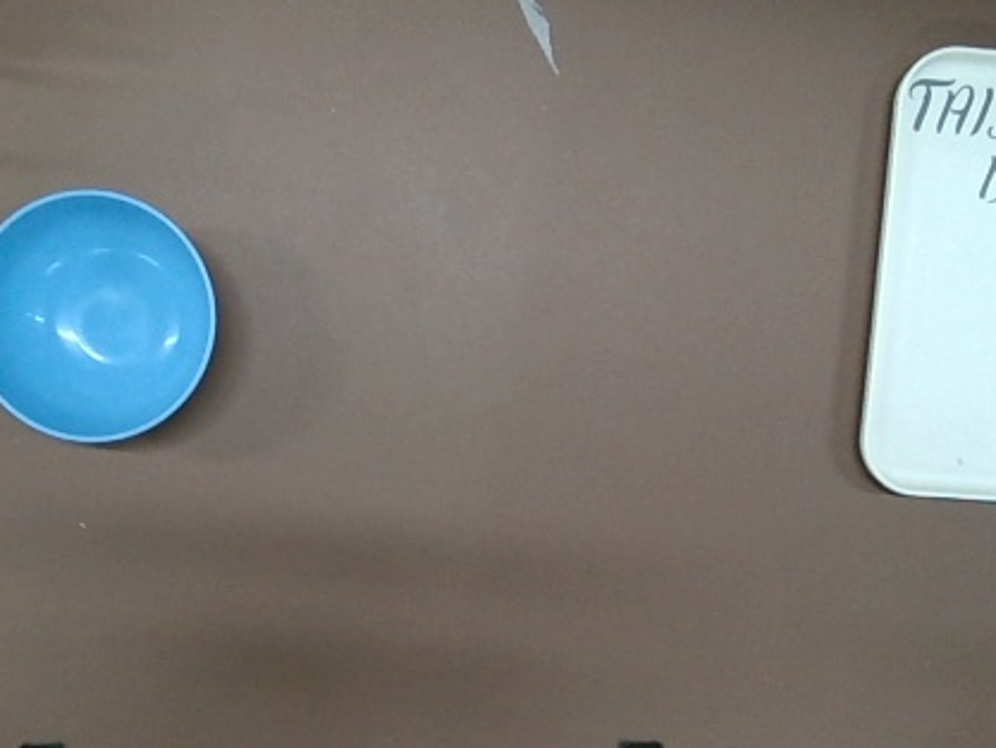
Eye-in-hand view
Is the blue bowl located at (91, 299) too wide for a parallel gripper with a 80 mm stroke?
yes
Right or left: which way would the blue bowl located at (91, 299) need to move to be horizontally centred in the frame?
right
